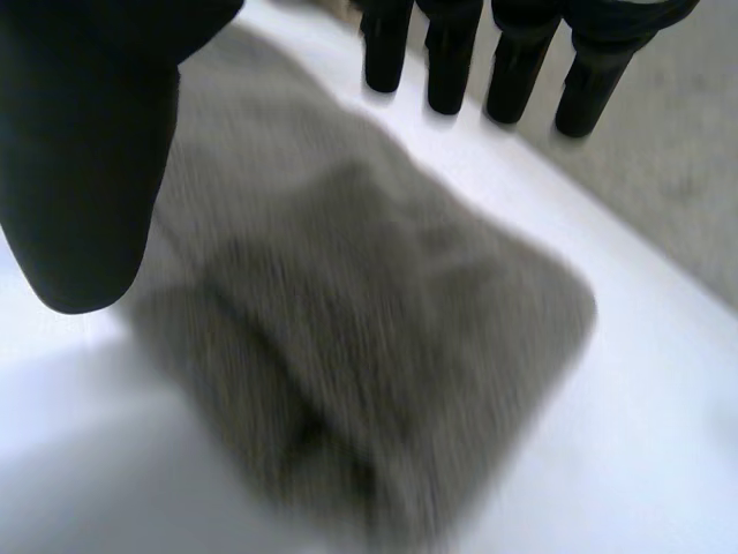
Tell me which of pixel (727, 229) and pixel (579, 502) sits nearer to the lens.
pixel (579, 502)
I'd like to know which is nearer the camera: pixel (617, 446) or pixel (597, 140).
pixel (617, 446)
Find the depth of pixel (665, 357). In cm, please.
35.7
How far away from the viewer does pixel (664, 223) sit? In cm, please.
55.6
